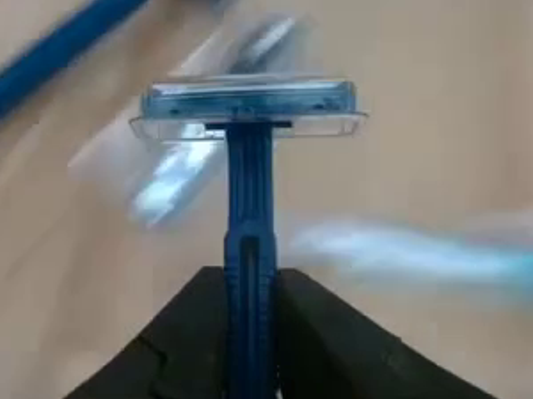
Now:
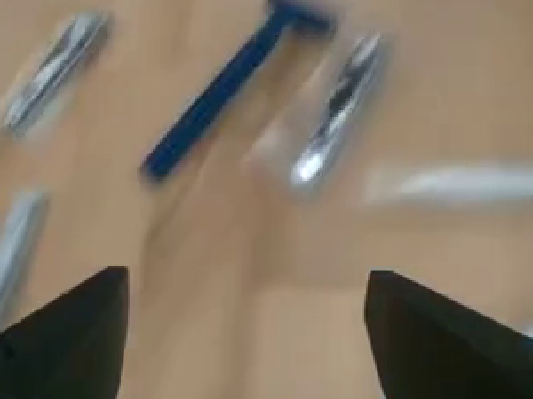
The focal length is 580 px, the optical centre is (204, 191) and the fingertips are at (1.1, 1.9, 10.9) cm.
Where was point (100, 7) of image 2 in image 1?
out of view
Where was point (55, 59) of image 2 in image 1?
out of view
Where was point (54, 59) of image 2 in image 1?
out of view
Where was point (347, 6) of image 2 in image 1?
out of view
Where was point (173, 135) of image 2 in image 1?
out of view
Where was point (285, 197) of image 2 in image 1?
[126, 222]
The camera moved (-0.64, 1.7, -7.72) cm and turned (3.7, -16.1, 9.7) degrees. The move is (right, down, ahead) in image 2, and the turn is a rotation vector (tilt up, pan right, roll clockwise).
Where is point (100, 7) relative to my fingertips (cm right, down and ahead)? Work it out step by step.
Match in image 1: out of view, so can't triangulate
Estimated depth ~ 32.1 cm
Right of the camera = (x - centre x) * depth / focal length = (100 - 204) * 32.1 / 580 = -5.8 cm
Down from the camera = (y - centre y) * depth / focal length = (7 - 191) * 32.1 / 580 = -10.2 cm
From the fingertips = (right, down, depth) - fingertips = (-5.8, -10.2, 32.1) - (1.1, 1.9, 10.9) = (-6.9, -12.1, 21.2) cm
Would closing now pinch that exact spot? no
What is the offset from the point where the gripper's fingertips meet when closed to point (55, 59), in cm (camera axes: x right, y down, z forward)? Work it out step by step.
Match in image 1: out of view, so can't triangulate
Estimated depth ~ 30.0 cm
Right of the camera = (x - centre x) * depth / focal length = (55 - 204) * 30.0 / 580 = -7.7 cm
Down from the camera = (y - centre y) * depth / focal length = (59 - 191) * 30.0 / 580 = -6.8 cm
From the fingertips = (right, down, depth) - fingertips = (-7.7, -6.8, 30.0) - (1.1, 1.9, 10.9) = (-8.8, -8.7, 19.1) cm
Would closing now pinch that exact spot? no
